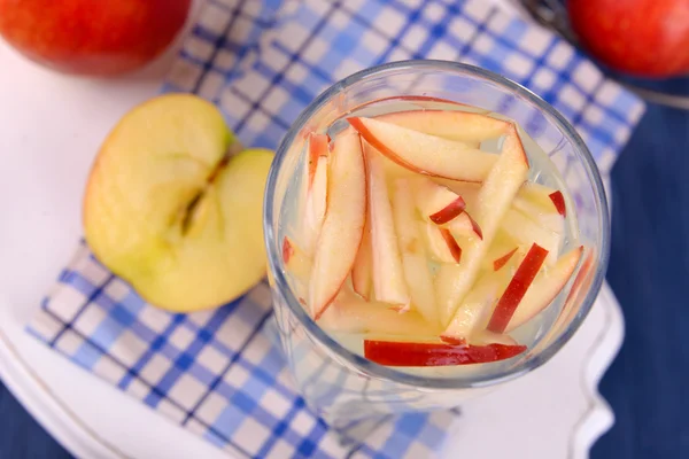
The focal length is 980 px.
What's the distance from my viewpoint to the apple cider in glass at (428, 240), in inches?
Approximately 9.5 in.

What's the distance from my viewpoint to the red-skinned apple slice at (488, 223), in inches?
Approximately 9.5 in.

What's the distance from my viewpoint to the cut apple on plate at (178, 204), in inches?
Approximately 11.8 in.

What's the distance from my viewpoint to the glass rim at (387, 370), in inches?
Approximately 8.6 in.

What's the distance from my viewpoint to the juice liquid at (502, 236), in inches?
Approximately 9.7 in.

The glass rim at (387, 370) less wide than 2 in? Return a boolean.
False

